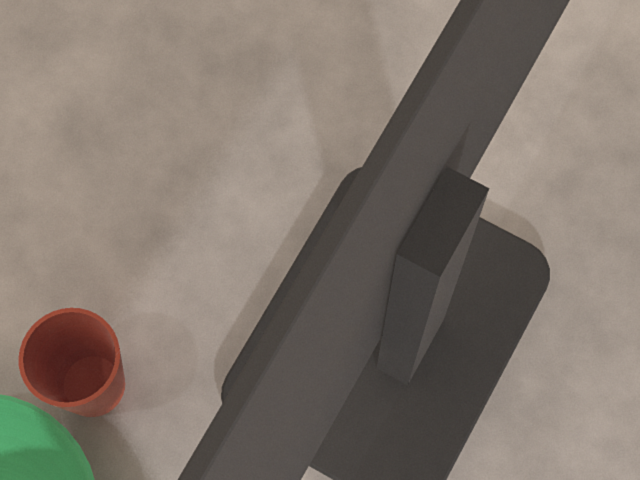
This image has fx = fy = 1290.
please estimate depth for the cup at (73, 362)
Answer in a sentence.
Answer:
Its depth is about 92.0 cm.
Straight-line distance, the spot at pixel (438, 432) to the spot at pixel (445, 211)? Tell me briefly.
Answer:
approx 27.9 cm
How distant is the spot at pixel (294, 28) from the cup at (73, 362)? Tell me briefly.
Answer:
About 31.0 cm, straight-line.
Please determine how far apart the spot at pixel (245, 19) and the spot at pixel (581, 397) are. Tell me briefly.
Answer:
approx 38.7 cm
